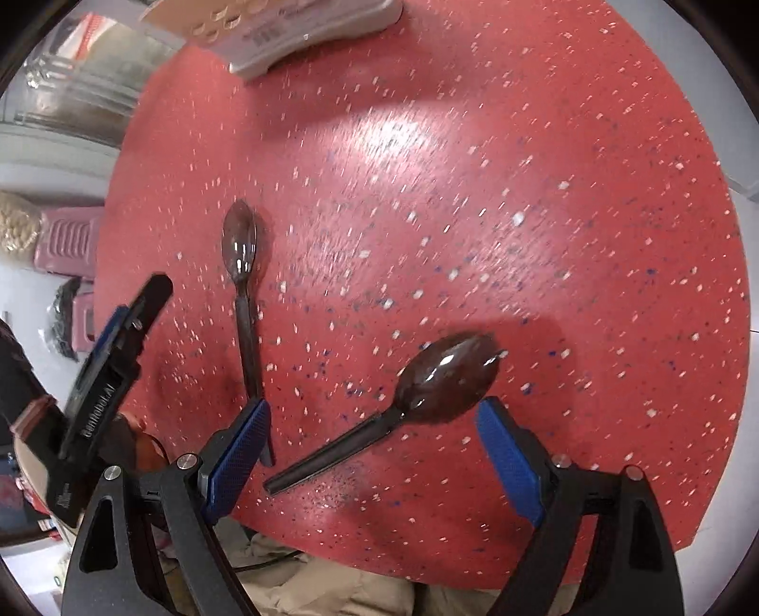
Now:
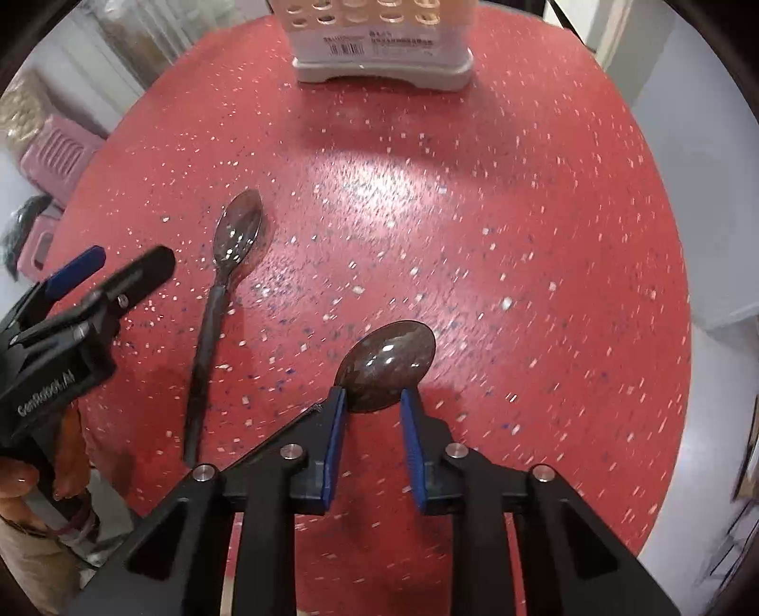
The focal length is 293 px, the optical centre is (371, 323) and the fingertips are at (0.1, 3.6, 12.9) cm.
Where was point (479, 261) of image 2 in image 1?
[475, 183]
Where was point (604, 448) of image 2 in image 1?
[668, 354]
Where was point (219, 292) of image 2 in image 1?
[244, 303]
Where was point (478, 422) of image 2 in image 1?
[522, 355]
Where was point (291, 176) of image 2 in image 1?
[269, 172]
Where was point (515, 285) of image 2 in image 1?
[521, 196]
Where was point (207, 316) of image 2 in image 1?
[240, 328]
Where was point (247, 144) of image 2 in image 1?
[222, 160]
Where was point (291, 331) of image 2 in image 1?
[317, 315]
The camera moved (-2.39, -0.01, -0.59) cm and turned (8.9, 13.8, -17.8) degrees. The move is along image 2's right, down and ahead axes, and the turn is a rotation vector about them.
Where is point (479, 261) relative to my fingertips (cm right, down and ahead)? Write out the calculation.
Match in image 1: (475, 183)
Lens distortion: too large to triangulate
Depth ≈ 14.5 cm
Right of the camera ≈ 5.7 cm
Down from the camera ≈ -3.3 cm
From the fingertips = (right, down, depth) - fingertips = (5.7, -3.3, 14.5) - (0.1, 3.6, 12.9) = (5.6, -6.9, 1.6) cm
Between the fingers? no
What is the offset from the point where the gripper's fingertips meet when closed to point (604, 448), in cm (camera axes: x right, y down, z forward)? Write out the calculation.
Match in image 1: (668, 354)
Lens distortion: too large to triangulate
Depth ≈ 11.5 cm
Right of the camera ≈ 13.2 cm
Down from the camera ≈ 7.1 cm
From the fingertips = (right, down, depth) - fingertips = (13.2, 7.1, 11.5) - (0.1, 3.6, 12.9) = (13.1, 3.5, -1.4) cm
Between the fingers? no
